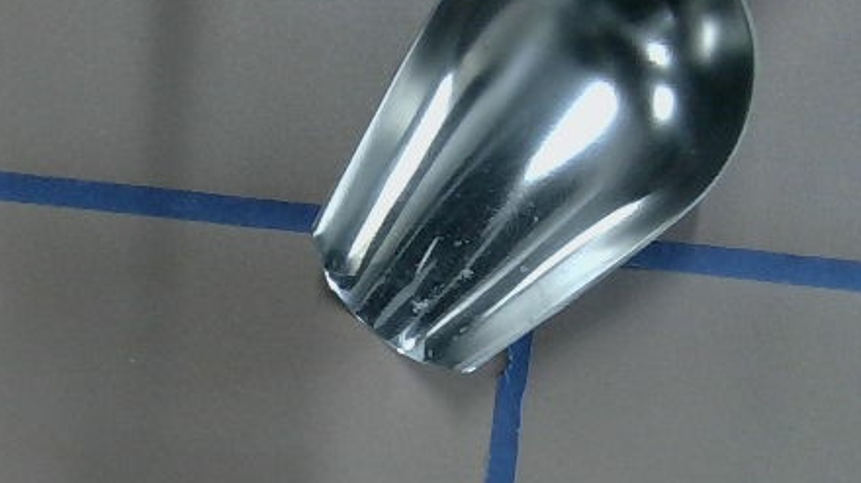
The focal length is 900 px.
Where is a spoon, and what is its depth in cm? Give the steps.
Location: (564, 108)
Edge pixels: (422, 29), (695, 202)
Apparent size = √((695 - 422)² + (202 - 29)²) = 323 px
Physical size ≈ 10.1 cm
Depth = focal length × physical size / apparent size = 900 × 10.1 / 323 = 28.1 cm
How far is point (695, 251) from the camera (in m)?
0.312
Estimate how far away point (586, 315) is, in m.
0.316
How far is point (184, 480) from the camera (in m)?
0.329
